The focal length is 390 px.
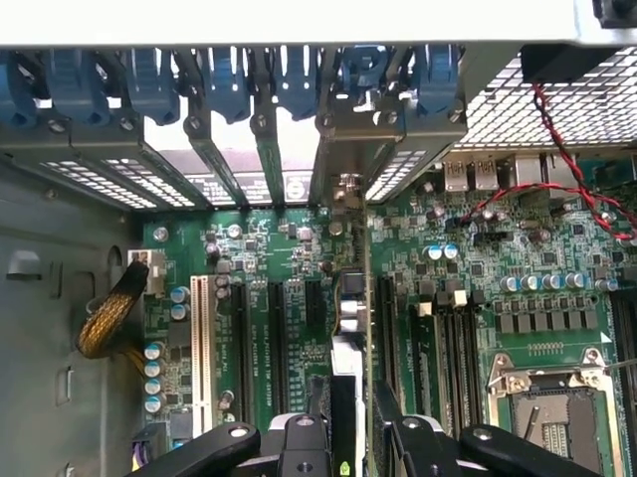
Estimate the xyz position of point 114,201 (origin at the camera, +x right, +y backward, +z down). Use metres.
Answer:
(-0.098, -0.189, -0.020)

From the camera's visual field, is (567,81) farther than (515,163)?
No

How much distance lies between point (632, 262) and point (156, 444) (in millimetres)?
292

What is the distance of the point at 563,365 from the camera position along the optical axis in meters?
0.228

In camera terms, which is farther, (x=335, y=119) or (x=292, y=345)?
(x=292, y=345)

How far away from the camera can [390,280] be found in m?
0.223

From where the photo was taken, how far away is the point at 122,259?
213 mm

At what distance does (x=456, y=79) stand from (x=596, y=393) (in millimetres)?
217

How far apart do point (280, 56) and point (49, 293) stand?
0.406 ft

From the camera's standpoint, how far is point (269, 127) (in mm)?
122

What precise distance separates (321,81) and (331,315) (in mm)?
138

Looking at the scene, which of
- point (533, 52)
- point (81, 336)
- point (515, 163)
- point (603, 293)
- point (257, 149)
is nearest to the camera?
point (533, 52)

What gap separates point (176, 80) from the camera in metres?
0.114

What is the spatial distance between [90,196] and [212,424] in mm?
130

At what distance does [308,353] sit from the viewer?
221mm

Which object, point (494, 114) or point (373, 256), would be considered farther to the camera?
point (373, 256)

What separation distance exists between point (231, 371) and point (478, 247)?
0.525 feet

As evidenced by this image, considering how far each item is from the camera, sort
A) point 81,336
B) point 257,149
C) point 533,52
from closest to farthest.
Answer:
point 533,52, point 257,149, point 81,336

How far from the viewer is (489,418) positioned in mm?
222

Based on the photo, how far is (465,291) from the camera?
0.230m

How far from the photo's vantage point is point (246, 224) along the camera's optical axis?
227 millimetres

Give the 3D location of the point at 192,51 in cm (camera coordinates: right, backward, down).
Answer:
(-3.4, -10.6, -5.2)

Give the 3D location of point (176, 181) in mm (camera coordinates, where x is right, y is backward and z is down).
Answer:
(-60, -167, -26)
